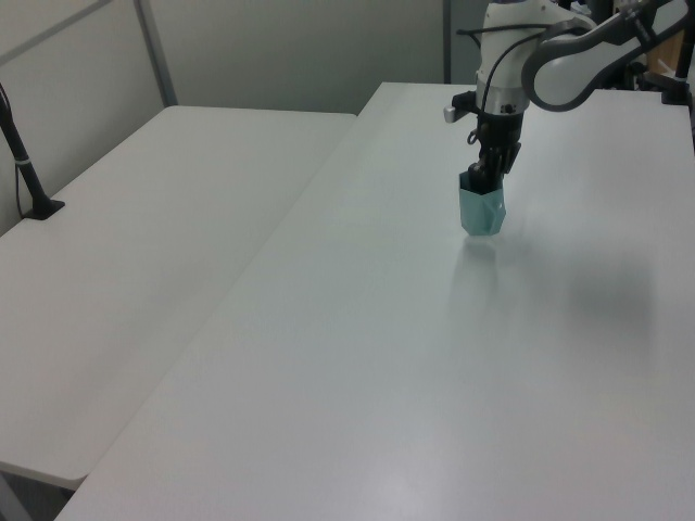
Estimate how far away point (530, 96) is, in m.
0.96
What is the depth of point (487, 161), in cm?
114.8
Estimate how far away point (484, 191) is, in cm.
120.3
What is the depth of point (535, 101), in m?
0.96
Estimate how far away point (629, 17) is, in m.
0.86
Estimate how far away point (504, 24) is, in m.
0.98
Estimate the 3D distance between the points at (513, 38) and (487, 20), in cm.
5.2
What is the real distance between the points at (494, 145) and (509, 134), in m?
0.04
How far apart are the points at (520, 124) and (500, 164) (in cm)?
8.2
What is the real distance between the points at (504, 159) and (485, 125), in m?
0.09
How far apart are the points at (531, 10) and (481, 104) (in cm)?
16.7
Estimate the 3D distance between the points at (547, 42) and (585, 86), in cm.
8.4
